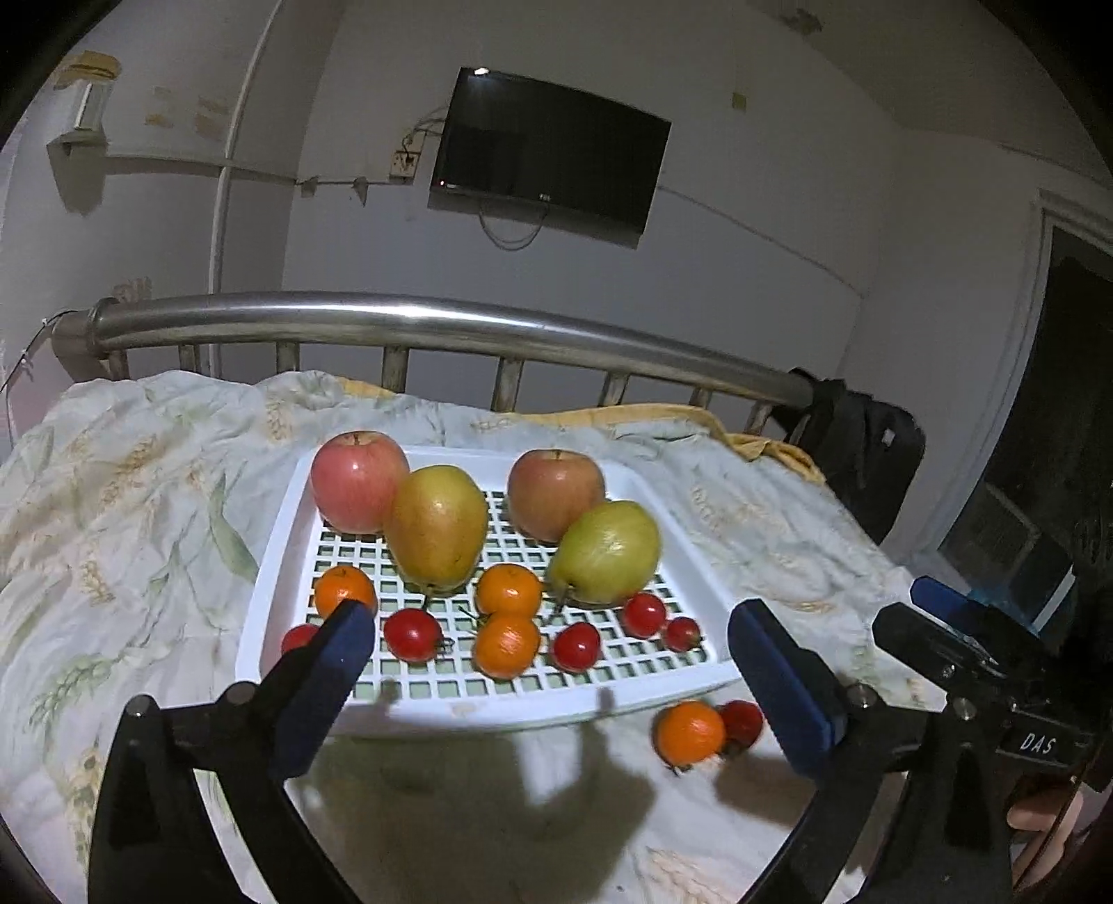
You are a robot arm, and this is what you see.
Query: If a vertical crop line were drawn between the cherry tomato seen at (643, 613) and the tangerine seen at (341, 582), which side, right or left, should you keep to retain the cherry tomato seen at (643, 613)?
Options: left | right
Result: right
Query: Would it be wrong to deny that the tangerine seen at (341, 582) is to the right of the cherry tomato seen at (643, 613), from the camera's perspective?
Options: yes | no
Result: no
